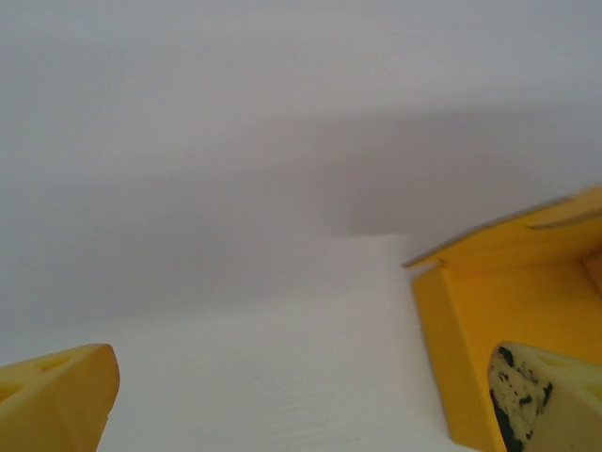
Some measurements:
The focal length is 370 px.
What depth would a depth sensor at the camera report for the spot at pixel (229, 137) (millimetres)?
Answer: 277 millimetres
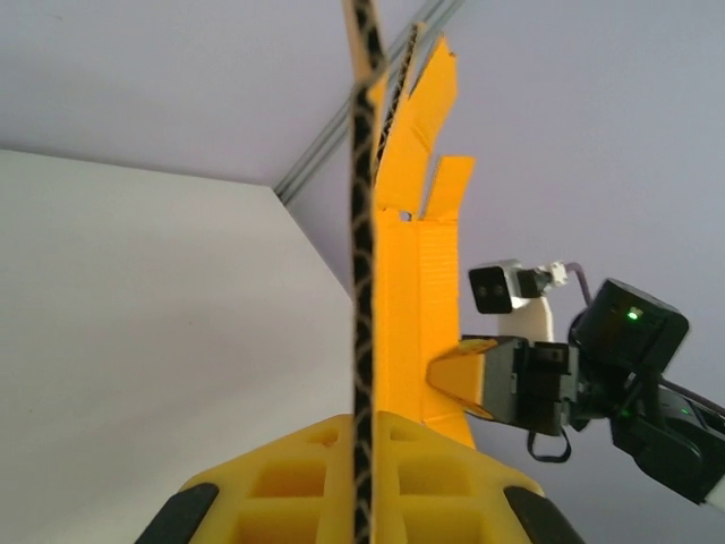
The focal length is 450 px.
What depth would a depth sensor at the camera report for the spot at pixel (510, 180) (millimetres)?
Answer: 756 millimetres
